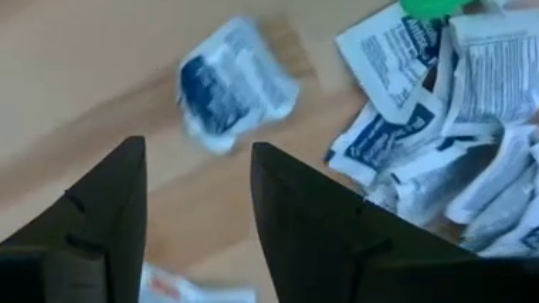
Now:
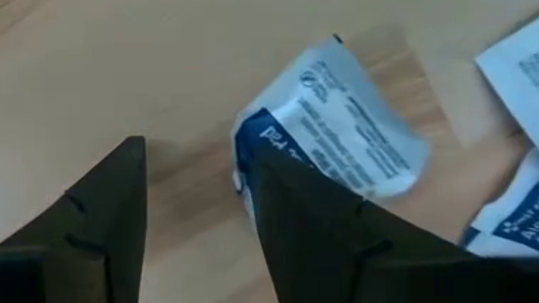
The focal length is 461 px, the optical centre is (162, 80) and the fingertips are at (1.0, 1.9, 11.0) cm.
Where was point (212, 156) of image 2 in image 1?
[165, 83]
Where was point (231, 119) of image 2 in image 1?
[178, 61]
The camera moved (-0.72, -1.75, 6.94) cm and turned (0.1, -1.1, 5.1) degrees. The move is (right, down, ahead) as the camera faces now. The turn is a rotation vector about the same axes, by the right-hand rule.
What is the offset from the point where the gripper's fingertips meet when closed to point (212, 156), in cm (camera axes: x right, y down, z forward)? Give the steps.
Match in image 1: (165, 83)
Lens distortion: small
Corrected for the turn = (165, 83) rotated by (-0.1, 1.1, -5.1) degrees = (174, 83)
Shift in y = 83 − 156 = -73 px
Pixels from centre = 83 − 80 = 3 px
Depth = (focal length × move down − pixels from centre × move ahead) / shift = (461 × (-1.75) − 3 × 6.94) / (-73) = (-806.75 − 20.82) / (-73) = -827.57 / (-73) = 11.3 cm
Right of the camera = (x − centre x) × depth / focal length = (212 − 162) × 11.3 / 461 = 1.2 cm
Down from the camera = (y − centre y) × depth / focal length = (156 − 80) × 11.3 / 461 = 1.9 cm
From the fingertips = (right, down, depth) − fingertips = (1.2, 1.9, 11.3) − (1.0, 1.9, 11.0) = (0.2, 0.0, 0.3) cm
If I closed now, would that point be between the fingertips? yes
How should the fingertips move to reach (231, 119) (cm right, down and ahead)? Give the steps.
Match in image 1: (178, 61)
Lens distortion: small
Corrected for the turn = (178, 61) rotated by (-0.1, 1.1, -5.1) degrees = (185, 60)
Shift in y = 60 − 119 = -59 px
Pixels from centre = 60 − 80 = -20 px
Depth = (focal length × move down − pixels from centre × move ahead) / shift = (461 × (-1.75) − (-20) × 6.94) / (-59) = (-806.75 − (-138.8)) / (-59) = -667.95 / (-59) = 11.3 cm
Right of the camera = (x − centre x) × depth / focal length = (231 − 162) × 11.3 / 461 = 1.7 cm
Down from the camera = (y − centre y) × depth / focal length = (119 − 80) × 11.3 / 461 = 1.0 cm
From the fingertips = (right, down, depth) − fingertips = (1.7, 1.0, 11.3) − (1.0, 1.9, 11.0) = (0.7, -0.9, 0.3) cm
If I closed now, would that point be between the fingertips? maybe
